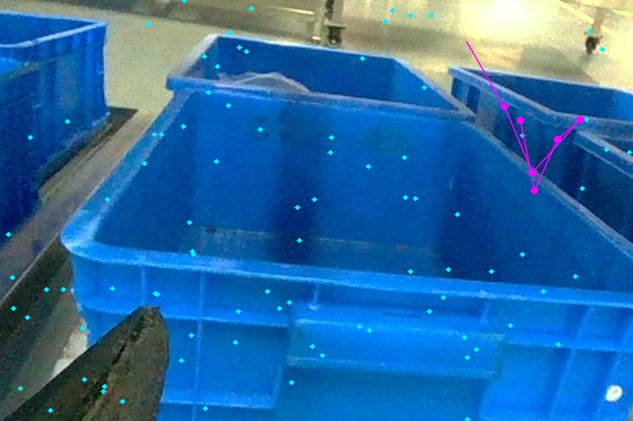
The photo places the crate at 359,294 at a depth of 0.29 m.
